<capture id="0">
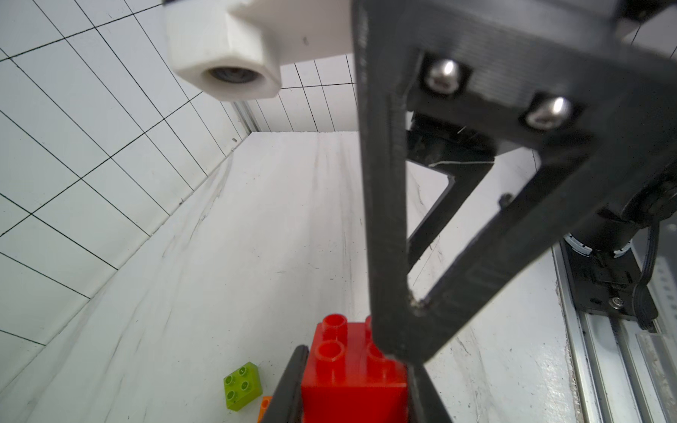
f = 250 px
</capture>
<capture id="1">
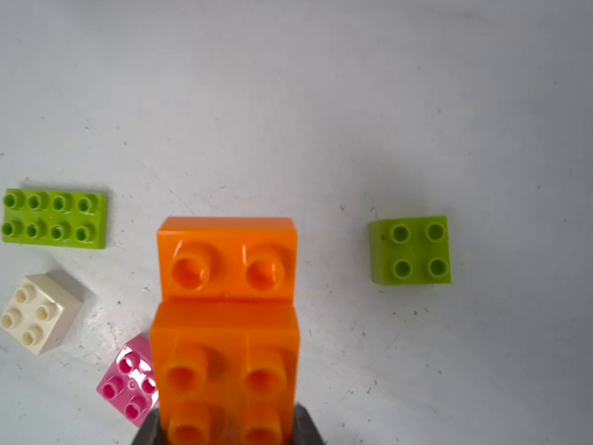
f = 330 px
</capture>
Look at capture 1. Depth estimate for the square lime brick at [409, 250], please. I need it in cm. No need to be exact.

18 cm.

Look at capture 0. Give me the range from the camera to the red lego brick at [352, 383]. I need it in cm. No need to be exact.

7 cm.

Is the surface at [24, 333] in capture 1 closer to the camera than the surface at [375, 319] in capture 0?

No.

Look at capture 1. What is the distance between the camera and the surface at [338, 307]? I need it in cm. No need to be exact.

19 cm.

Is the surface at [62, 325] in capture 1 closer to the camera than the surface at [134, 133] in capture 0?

Yes.

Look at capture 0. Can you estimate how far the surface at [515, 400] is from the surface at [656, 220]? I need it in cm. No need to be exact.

20 cm.

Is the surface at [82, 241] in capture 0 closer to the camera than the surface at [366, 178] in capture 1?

No.

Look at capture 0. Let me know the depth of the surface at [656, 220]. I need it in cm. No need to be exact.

21 cm.

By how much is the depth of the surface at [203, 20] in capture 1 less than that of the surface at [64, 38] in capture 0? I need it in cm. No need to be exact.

25 cm.

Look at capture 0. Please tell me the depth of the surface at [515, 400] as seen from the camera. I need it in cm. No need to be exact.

22 cm.

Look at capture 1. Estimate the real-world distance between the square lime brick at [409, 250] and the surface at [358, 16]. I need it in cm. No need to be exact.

13 cm.

